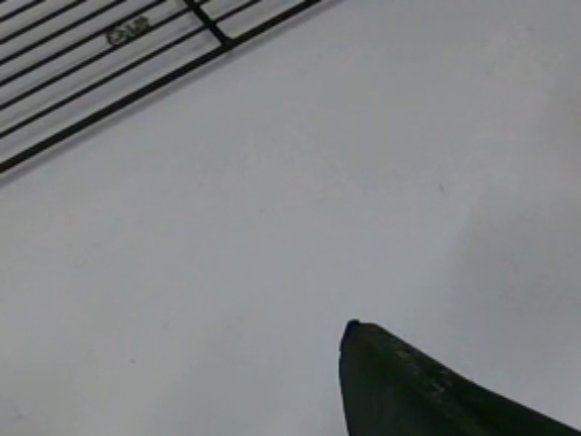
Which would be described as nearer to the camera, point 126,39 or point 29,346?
point 29,346

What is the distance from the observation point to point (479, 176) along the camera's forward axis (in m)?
0.430

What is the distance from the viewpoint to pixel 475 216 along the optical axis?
1.372 feet

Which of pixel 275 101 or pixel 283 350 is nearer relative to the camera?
pixel 283 350

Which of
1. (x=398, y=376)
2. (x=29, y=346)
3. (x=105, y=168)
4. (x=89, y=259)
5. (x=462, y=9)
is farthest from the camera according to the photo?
(x=462, y=9)

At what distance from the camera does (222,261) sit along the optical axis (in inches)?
15.33

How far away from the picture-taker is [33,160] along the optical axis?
40.3 centimetres

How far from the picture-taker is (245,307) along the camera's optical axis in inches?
14.93

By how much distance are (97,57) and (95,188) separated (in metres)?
0.084

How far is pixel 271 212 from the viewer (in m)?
0.405

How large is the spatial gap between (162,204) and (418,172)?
0.437 ft

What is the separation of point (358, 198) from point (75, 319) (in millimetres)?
155

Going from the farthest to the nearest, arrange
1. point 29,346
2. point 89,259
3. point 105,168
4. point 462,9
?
point 462,9 → point 105,168 → point 89,259 → point 29,346

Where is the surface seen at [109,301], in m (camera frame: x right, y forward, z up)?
(-0.086, 0.371, -0.040)

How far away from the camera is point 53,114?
417 mm

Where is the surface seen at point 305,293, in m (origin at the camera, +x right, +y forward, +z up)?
(0.006, 0.387, -0.036)

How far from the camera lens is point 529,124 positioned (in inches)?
17.70

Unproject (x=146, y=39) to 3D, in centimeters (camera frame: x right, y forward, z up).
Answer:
(-8.2, 44.7, 10.1)

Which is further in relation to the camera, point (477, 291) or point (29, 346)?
point (477, 291)

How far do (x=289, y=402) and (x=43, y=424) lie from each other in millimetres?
111

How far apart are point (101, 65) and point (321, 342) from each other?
196 mm

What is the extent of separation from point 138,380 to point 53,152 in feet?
0.434

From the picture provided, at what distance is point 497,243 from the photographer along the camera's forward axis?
1.354 feet
